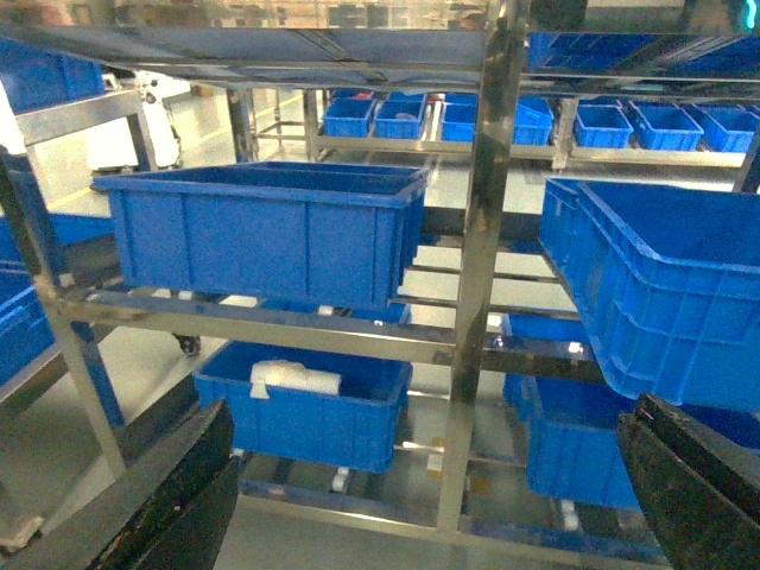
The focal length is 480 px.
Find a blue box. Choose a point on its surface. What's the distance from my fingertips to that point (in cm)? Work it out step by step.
Where the fingertips would meet: at (432, 405), depth: about 10.0 cm
Blue box: at (317, 236), depth: about 68.3 cm
Ahead = object depth - fingertip depth = 68.3 - 10.0 = 58.3 cm
Right of the fingertips: about -11.2 cm
Down from the fingertips: about -10.8 cm
Straight-line distance = sqrt(ahead^2 + right^2 + down^2) = sqrt(58.3^2 + (-11.2)^2 + (-10.8)^2) = 60.3 cm
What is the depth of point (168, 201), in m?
0.704
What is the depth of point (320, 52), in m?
0.656
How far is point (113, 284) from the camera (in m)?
0.806
